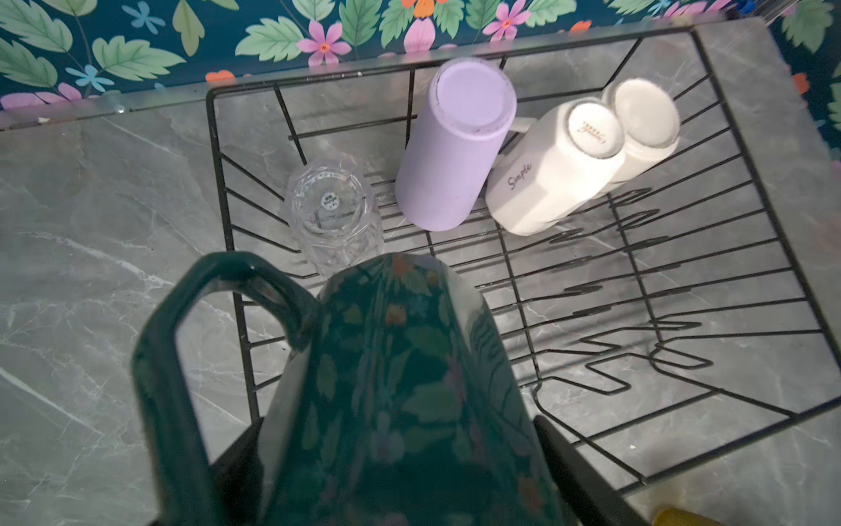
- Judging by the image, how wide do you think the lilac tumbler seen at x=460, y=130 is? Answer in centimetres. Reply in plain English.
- For the lilac tumbler seen at x=460, y=130, the width is 6.3 centimetres.
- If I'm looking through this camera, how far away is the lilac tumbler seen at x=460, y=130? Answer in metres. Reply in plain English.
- The lilac tumbler seen at x=460, y=130 appears at a camera distance of 0.190 metres.
